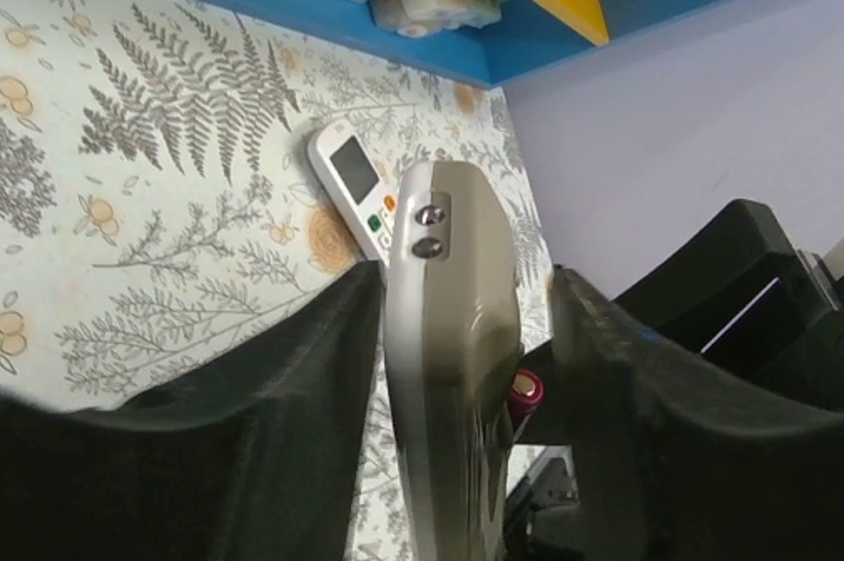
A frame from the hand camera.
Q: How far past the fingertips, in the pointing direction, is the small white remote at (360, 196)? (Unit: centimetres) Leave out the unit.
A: 19.1
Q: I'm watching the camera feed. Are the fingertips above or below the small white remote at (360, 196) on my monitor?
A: below
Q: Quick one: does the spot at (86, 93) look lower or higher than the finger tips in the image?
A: higher
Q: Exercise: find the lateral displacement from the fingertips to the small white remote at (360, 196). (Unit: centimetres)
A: left: 7.1
